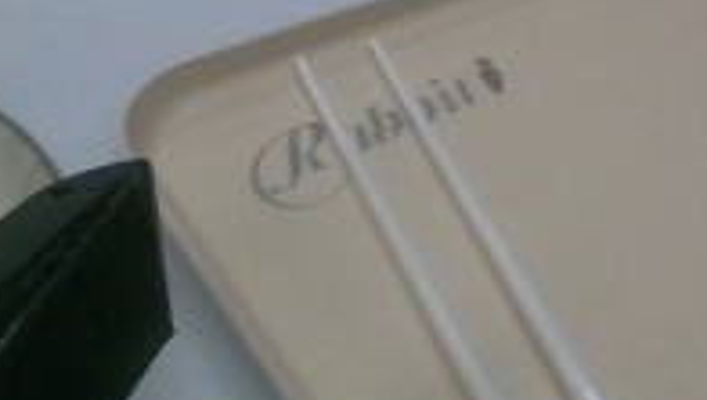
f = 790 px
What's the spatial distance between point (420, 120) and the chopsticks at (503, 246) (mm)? 56
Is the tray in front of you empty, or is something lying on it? Something is lying on it.
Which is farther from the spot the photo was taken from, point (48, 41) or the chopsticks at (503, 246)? point (48, 41)
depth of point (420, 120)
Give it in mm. 256
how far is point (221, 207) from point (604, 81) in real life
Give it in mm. 143
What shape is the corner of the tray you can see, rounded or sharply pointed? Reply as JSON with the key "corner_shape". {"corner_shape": "rounded"}
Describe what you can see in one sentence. Two thin white sticks, like chopsticks, lie across a beige tray printed with a dark logo, with a dark gripper finger at the left edge.
